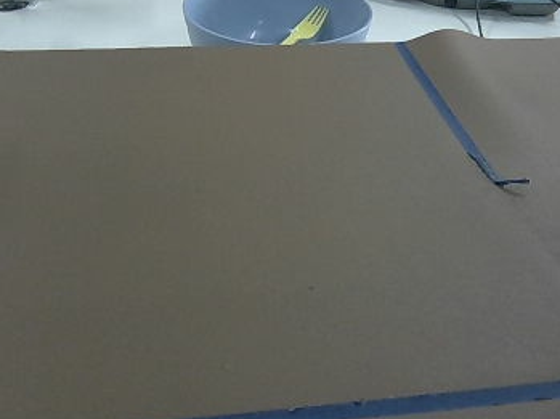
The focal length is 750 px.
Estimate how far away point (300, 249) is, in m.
0.441
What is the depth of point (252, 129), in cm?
55.3
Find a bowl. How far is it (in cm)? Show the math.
Location: (244, 8)
Opposite edges: (183, 11), (369, 7)
Apparent size = √((369 - 183)² + (11 - 7)²) = 186 px
Actual size ≈ 19.6 cm
Depth = focal length · actual size / apparent size = 750 · 19.6 / 186 = 79.0 cm
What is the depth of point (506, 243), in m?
0.454
